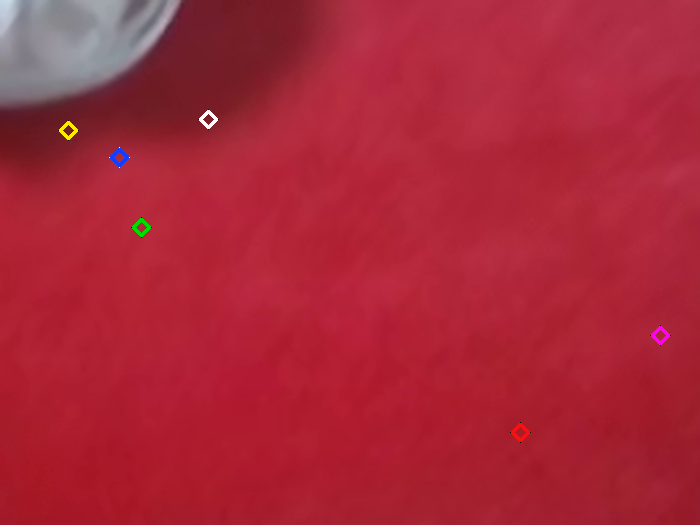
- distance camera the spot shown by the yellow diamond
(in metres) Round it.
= 0.45
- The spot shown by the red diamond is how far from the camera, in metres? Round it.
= 0.41
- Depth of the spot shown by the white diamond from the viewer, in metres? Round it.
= 0.45
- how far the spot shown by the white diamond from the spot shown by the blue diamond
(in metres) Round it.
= 0.03
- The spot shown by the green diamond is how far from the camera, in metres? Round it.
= 0.43
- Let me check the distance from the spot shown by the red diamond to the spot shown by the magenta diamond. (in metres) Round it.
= 0.04
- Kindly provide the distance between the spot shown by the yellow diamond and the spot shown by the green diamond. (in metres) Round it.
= 0.04
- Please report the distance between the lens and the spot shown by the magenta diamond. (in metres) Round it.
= 0.42
